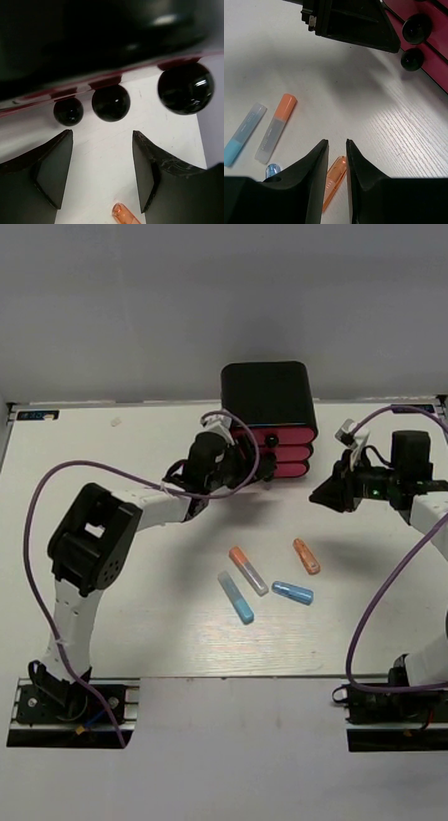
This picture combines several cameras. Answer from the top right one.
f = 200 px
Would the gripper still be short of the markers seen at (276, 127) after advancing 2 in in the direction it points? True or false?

True.

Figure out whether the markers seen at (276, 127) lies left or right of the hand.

Left.

